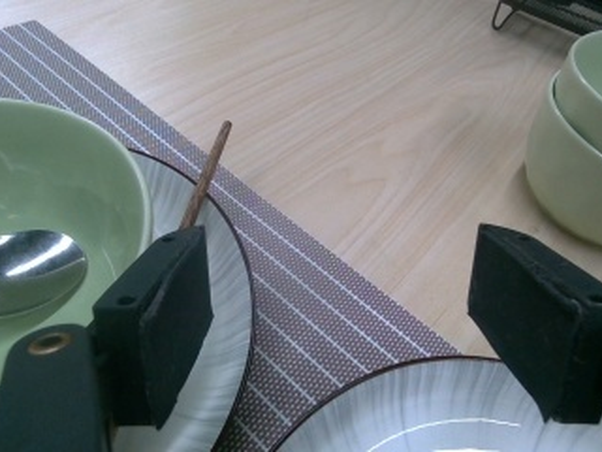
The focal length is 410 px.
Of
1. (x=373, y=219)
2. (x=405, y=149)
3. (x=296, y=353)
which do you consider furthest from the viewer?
(x=405, y=149)

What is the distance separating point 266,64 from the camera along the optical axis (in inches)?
12.34

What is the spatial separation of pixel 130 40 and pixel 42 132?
200 millimetres

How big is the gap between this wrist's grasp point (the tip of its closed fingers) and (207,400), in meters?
0.072

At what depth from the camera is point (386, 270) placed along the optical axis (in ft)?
0.693

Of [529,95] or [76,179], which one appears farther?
[529,95]

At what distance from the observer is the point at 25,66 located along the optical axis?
27.5cm

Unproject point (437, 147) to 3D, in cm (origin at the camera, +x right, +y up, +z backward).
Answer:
(9.3, 5.4, -27.9)

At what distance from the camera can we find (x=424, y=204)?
24.4 centimetres

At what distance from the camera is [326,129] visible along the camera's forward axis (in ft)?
0.904

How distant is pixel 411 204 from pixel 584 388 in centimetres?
18.0

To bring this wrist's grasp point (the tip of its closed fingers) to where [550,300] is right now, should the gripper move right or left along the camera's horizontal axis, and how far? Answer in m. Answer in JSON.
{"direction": "right", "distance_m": 0.034}

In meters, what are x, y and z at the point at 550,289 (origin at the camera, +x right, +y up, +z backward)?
(0.044, -0.011, -0.071)

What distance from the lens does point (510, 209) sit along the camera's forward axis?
0.825 feet

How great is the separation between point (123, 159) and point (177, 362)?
0.083 meters

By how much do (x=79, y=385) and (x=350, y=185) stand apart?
205 millimetres

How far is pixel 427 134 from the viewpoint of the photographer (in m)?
0.287

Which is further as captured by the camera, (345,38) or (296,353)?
(345,38)

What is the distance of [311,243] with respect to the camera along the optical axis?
215 millimetres

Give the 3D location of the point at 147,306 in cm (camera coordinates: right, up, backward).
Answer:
(-2.6, -1.3, -6.9)

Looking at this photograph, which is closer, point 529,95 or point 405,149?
point 405,149

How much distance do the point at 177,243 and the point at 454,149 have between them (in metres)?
0.240

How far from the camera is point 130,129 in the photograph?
0.251m

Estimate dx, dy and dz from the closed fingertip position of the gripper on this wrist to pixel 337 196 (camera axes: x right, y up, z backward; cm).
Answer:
(1.2, 2.4, -12.5)

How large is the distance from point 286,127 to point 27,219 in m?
0.160

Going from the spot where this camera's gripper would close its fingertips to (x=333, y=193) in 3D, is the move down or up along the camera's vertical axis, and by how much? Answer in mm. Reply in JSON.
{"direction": "up", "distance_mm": 27}

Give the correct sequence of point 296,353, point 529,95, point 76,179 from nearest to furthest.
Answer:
point 76,179, point 296,353, point 529,95
